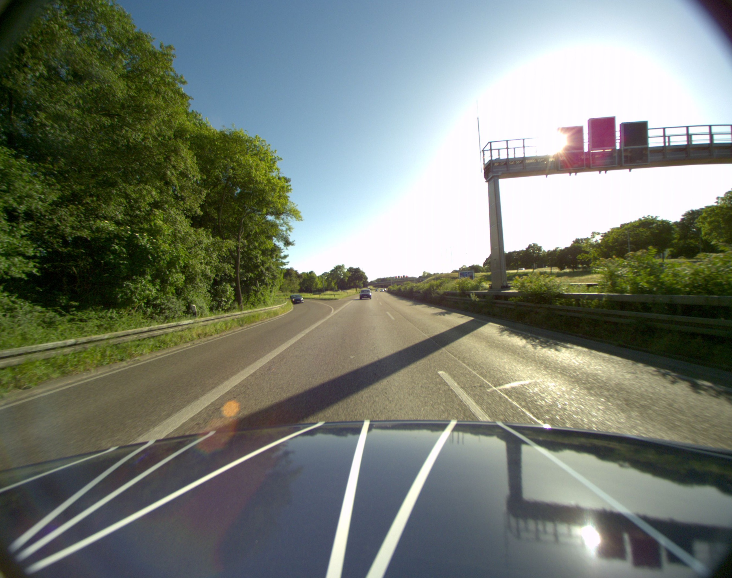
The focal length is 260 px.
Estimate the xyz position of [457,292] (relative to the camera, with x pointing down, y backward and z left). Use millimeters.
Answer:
(17, -18194, -6400)

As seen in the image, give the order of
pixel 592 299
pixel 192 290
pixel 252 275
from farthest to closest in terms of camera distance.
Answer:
pixel 252 275
pixel 192 290
pixel 592 299

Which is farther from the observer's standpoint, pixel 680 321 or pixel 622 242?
pixel 622 242

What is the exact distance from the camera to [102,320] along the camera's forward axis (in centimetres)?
893

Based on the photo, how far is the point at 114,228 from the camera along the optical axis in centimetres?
982

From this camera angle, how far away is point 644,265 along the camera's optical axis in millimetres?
7513

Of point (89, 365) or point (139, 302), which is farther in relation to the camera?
point (139, 302)

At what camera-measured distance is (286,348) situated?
7578 mm

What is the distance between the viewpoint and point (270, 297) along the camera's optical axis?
3177 cm

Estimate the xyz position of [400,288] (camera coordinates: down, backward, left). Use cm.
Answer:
(-72, -5393, -685)

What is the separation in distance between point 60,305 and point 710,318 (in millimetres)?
16755

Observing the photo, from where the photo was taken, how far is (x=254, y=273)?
20337 millimetres

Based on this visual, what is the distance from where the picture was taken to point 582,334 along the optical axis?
728 cm

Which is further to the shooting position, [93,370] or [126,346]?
[126,346]

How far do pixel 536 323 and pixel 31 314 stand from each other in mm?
15949

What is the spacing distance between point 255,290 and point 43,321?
56.3 ft

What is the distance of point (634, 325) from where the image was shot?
6.13 meters

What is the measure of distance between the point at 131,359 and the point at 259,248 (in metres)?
16.2

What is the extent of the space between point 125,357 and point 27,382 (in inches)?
79.3

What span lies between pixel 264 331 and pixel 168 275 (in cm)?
455

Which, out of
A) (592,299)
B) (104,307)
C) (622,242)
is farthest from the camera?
(622,242)

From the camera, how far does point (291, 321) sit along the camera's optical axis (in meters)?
14.9

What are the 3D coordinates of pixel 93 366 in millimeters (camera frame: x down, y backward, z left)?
(1619, -5604, 5971)
